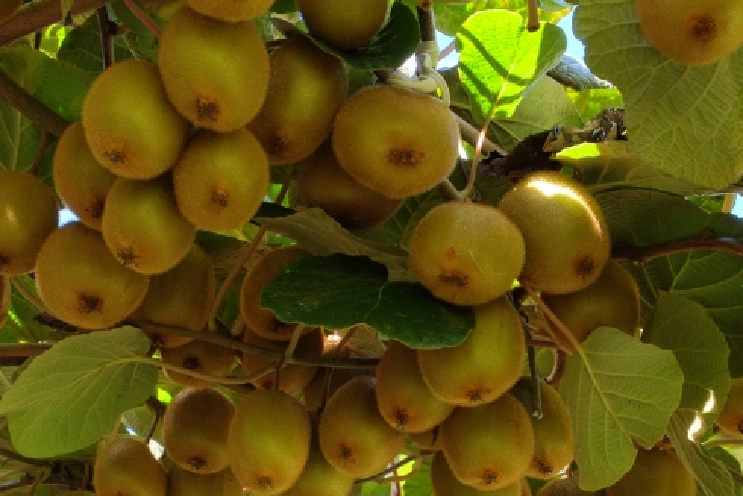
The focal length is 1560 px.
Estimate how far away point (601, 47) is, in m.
0.667
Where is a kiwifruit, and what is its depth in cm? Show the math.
Pixel: (299, 100)
Edge pixels: (281, 164), (313, 43)
Apparent size = √((313 - 281)² + (164 - 43)²) = 125 px
Real size ≈ 5.3 cm
Depth = focal length × real size / apparent size = 1560 × 5.3 / 125 = 66.1 cm
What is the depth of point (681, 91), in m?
0.664
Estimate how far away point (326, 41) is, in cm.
65.6
